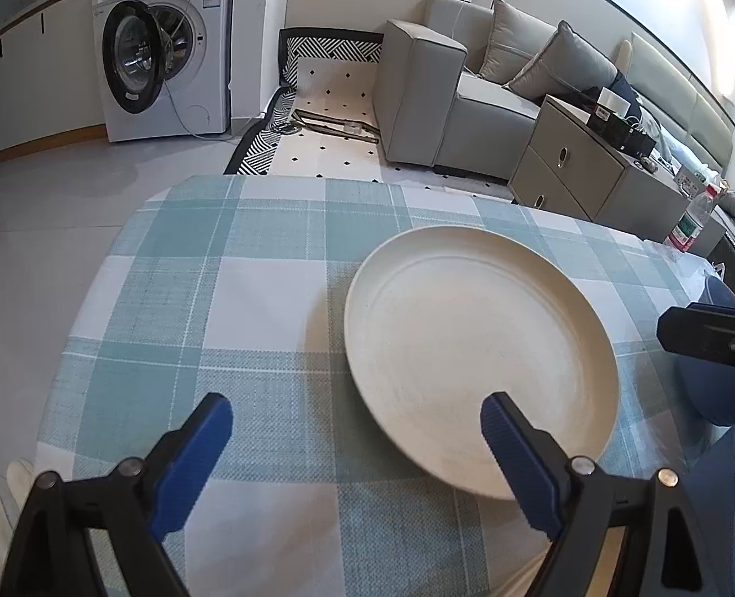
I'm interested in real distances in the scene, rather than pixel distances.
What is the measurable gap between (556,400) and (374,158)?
1.237 m

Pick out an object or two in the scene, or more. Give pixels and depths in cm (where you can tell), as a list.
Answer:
- cream plate (477, 355): 21.2 cm
- grey sofa (449, 95): 98.2 cm
- checked tablecloth (228, 321): 19.6 cm
- low cabinet (576, 172): 72.3 cm
- washing machine (168, 46)

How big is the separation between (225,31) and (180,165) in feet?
1.843

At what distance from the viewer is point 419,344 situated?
0.681ft

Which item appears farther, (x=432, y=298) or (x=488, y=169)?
(x=488, y=169)

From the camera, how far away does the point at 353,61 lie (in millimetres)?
1471

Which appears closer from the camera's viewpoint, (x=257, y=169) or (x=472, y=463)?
(x=472, y=463)

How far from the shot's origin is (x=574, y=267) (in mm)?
297

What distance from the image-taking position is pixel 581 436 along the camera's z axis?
0.173m

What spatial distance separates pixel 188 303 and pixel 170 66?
1333mm

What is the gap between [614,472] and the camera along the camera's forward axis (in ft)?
0.548

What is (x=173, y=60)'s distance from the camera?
90.7 centimetres

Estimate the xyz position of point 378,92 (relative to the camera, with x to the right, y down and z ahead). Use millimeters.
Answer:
(60, -995, 1424)

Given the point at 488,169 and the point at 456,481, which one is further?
the point at 488,169

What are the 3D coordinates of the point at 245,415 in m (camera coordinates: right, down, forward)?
(-0.064, 0.062, 0.162)

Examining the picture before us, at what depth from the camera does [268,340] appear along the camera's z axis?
19.4cm

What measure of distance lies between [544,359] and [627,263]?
0.245m

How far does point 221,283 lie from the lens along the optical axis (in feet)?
0.700
